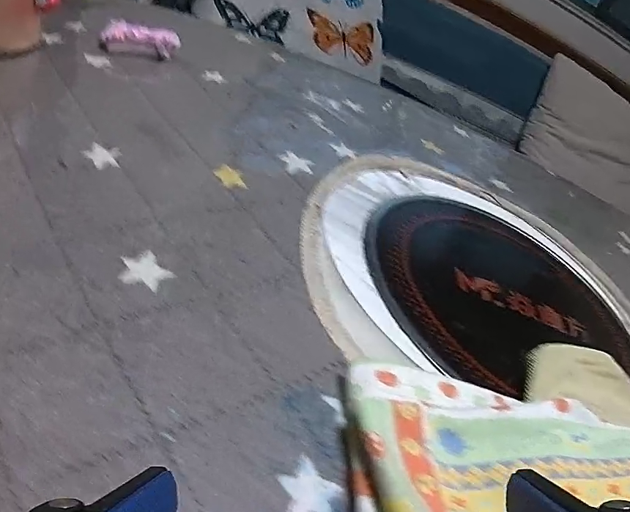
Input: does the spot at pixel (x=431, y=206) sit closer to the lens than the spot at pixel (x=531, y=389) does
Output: No
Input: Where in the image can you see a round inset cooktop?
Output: (x=494, y=282)
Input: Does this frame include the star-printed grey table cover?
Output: Yes
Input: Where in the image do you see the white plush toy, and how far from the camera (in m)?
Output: Not visible
